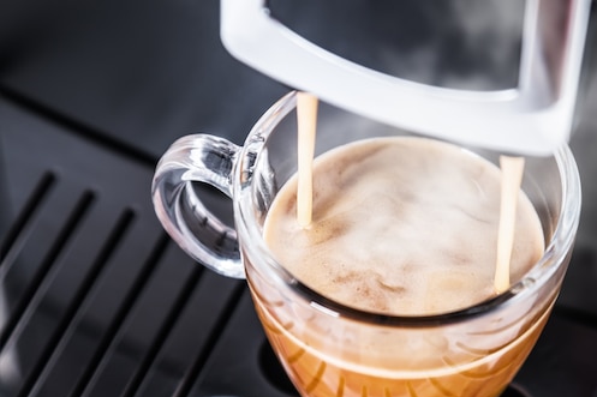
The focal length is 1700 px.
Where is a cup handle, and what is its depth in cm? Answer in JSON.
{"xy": [189, 204], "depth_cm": 37.6}
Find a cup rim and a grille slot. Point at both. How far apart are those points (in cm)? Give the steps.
Cup rim: pixel (376, 318), depth ≈ 32.6 cm
Grille slot: pixel (102, 348), depth ≈ 37.9 cm
Offset in the image plane ≈ 6.2 cm
Depth offset = 37.9 − 32.6 = 5.3 cm
Distance = √(offset in the image plane² + depth offset²) = √(6.2² + 5.3²) = 8.2 cm
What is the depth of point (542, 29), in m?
0.258
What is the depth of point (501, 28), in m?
0.267
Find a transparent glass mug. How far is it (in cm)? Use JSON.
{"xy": [354, 341], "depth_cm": 33.6}
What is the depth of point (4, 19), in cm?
38.3
